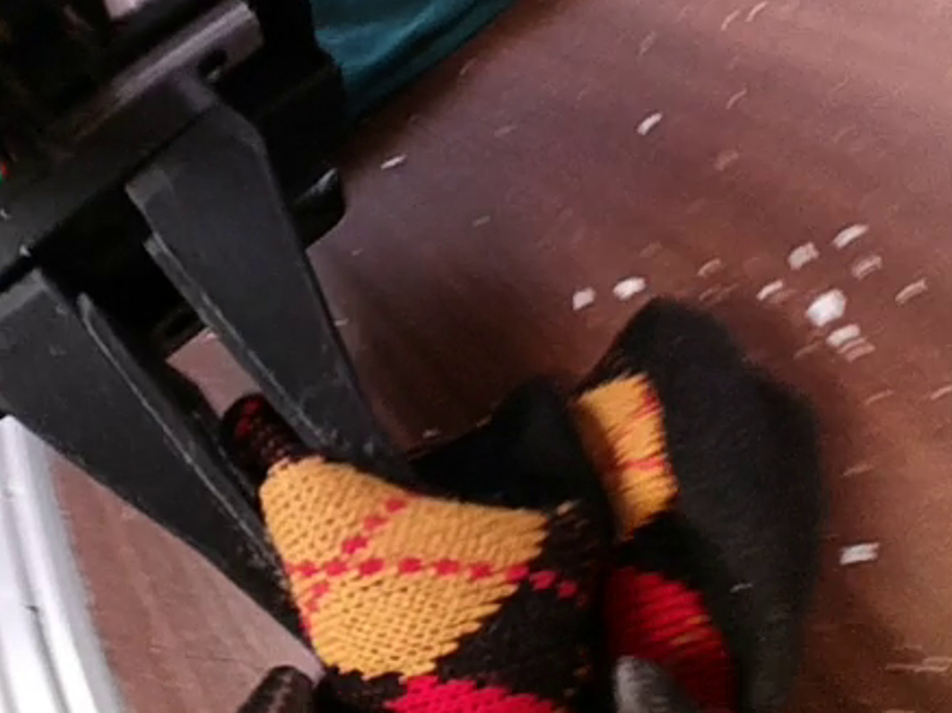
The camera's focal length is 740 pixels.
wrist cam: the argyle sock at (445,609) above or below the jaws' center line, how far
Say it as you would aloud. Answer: Up: two centimetres.
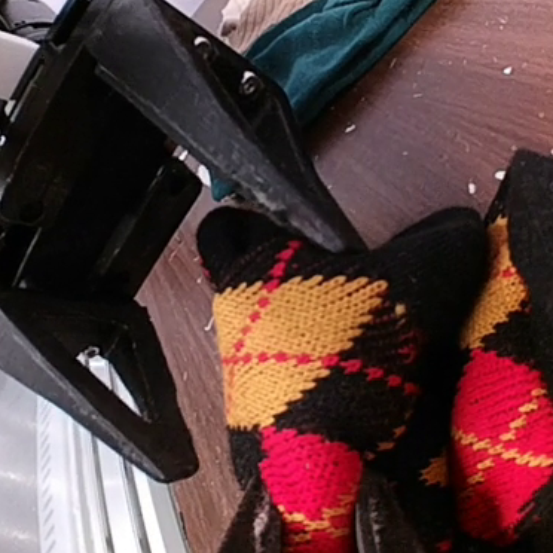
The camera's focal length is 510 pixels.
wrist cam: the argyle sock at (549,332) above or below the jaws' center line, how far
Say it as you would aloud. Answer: Up: three centimetres.
